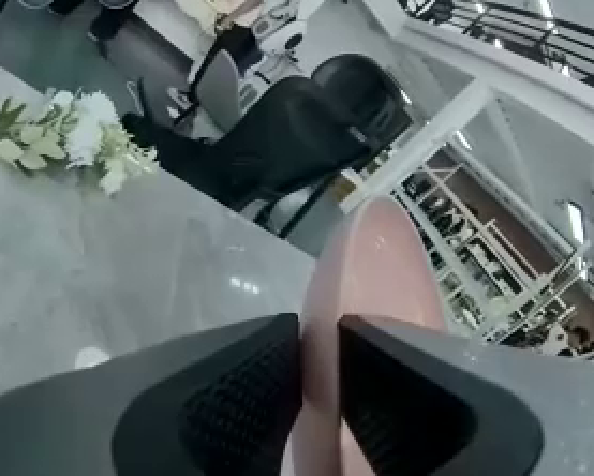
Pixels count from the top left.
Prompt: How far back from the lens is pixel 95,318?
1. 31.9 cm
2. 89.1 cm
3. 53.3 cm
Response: 1

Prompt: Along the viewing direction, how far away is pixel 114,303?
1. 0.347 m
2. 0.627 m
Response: 1

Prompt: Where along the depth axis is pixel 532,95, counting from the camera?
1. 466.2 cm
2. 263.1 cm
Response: 2

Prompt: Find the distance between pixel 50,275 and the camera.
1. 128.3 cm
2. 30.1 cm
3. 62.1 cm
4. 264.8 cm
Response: 2

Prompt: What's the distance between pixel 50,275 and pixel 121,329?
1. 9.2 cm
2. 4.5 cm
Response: 1

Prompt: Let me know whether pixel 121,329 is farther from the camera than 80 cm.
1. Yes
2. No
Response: 2

